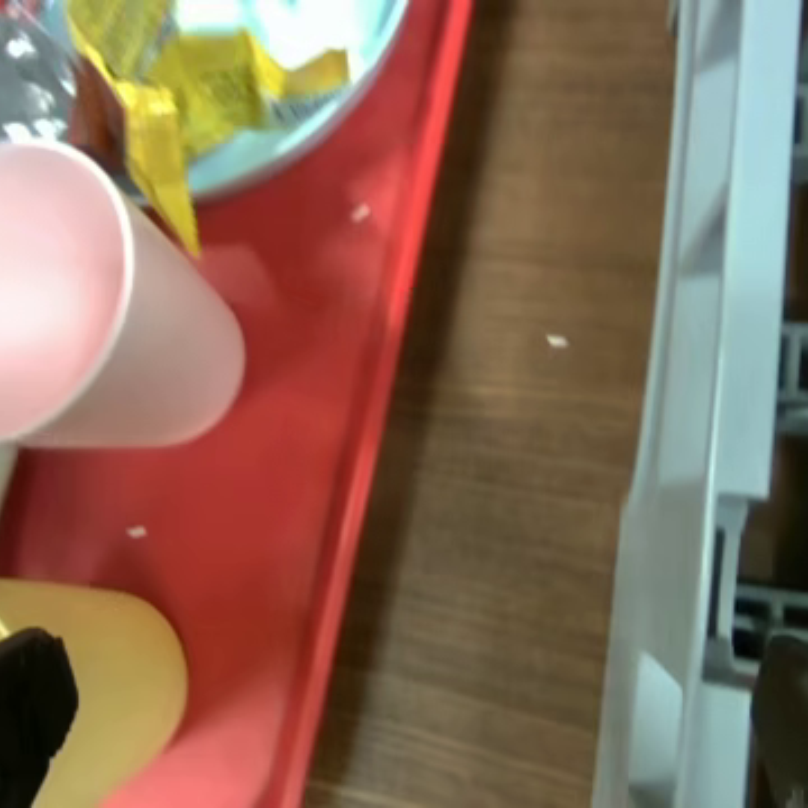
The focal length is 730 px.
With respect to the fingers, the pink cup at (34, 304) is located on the left.
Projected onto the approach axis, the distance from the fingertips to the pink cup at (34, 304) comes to 12.5 cm.
